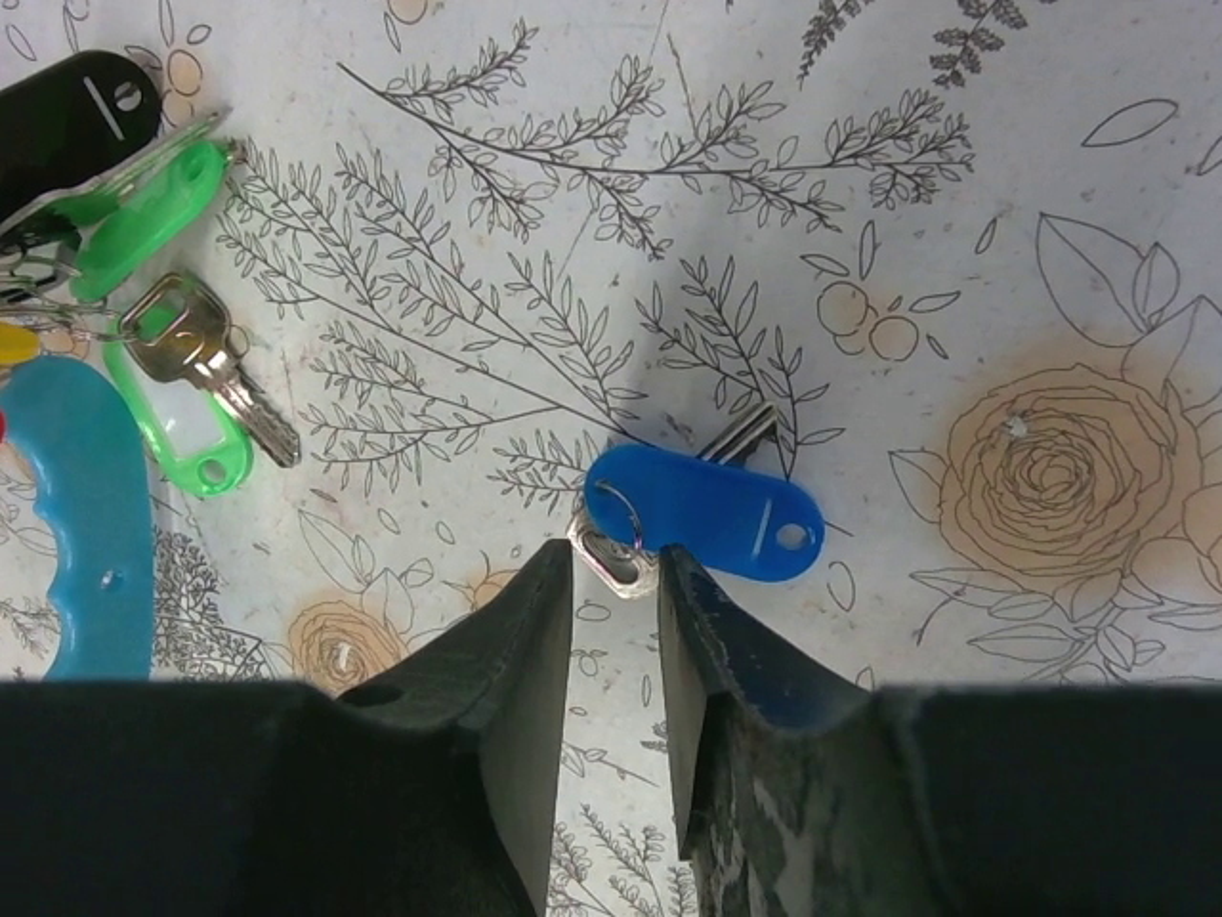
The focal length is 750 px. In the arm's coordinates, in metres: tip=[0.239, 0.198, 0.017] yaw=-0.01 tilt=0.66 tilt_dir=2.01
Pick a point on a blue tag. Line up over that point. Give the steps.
Blue tag: pixel (745, 526)
Where the gripper would land: (623, 549)
Error right in the image: about 0.025 m
Error up in the image: about 0.007 m
Image right, in the arm's axes = (cos(yaw), sin(yaw)) = (cos(-0.01), sin(-0.01)) = (1.000, -0.010)
Image up, in the arm's axes = (-sin(yaw), cos(yaw)) = (0.010, 1.000)
Move = error right * image right + error up * image up = 0.025 * (1.000, -0.010) + 0.007 * (0.010, 1.000) = (0.025, 0.007) m
New position = tip + move = (0.239, 0.198) + (0.025, 0.007) = (0.264, 0.205) m
Length of the move = sqrt(0.025^2 + 0.007^2) = 0.026 m
Lined up before the move (within 0.02 m)? 0.026 >= 0.02, so no
